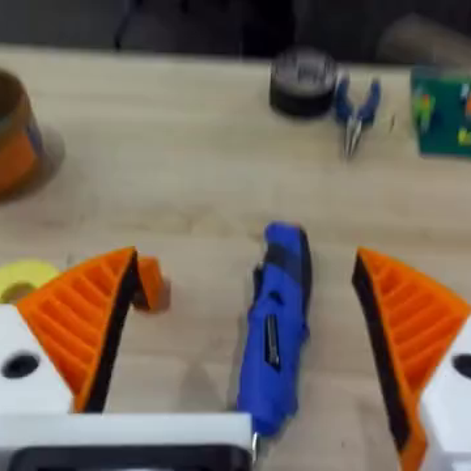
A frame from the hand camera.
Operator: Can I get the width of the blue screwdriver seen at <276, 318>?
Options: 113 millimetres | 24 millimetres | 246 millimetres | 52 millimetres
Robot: 52 millimetres
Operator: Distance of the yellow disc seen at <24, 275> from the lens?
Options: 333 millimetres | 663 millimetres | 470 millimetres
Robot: 470 millimetres
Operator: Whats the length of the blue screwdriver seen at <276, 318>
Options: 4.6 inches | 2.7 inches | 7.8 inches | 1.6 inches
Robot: 7.8 inches
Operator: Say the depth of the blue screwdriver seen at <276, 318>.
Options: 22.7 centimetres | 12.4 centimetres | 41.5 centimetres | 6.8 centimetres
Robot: 41.5 centimetres
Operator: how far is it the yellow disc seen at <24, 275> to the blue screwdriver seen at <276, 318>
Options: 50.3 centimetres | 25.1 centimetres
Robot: 25.1 centimetres
